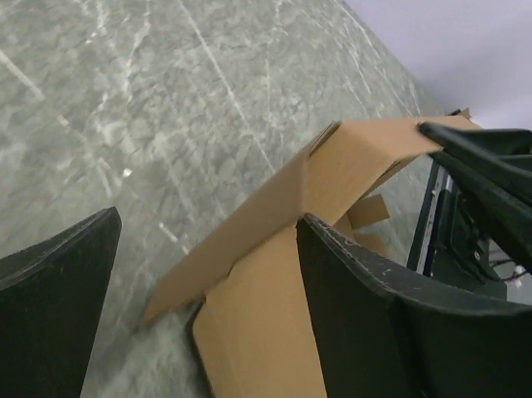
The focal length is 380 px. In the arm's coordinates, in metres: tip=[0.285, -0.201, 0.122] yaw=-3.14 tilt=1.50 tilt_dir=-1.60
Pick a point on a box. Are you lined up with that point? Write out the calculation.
Box: at (251, 327)
Spot straight below the gripper: (121, 294)
Gap right in the picture ≈ 0.063 m
Gap up in the picture ≈ -0.020 m
Picture right, in the arm's axes = (cos(yaw), sin(yaw)) = (cos(-3.14), sin(-3.14)) = (-1.000, -0.002)
Picture up, in the arm's axes = (-sin(yaw), cos(yaw)) = (0.002, -1.000)
Move = gap right × picture right + gap up × picture up = 0.063 × (-1.000, -0.002) + (-0.020) × (0.002, -1.000) = (-0.063, 0.020) m
New position = tip + move = (0.285, -0.201) + (-0.063, 0.020) = (0.222, -0.181) m
Distance to move = √((-0.063)² + 0.020²) = 0.066 m
Lined up (within 0.02 m)? 0.066 ≥ 0.02, so no
